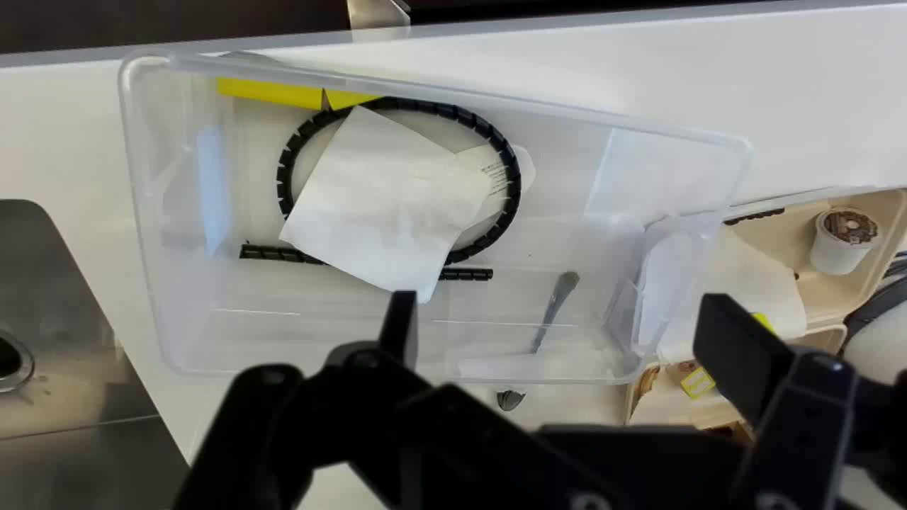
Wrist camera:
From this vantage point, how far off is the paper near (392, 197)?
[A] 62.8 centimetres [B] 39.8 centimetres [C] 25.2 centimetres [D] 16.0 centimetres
[B] 39.8 centimetres

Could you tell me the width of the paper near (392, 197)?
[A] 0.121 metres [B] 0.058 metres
[A] 0.121 metres

